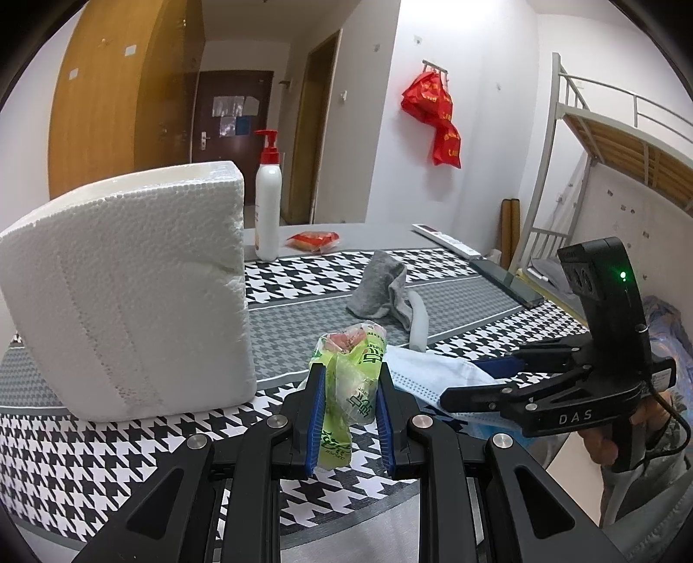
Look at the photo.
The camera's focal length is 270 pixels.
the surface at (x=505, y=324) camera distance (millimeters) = 334
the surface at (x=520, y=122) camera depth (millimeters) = 1538
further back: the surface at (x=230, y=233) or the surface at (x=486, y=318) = surface at (x=486, y=318)
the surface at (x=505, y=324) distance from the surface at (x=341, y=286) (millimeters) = 242
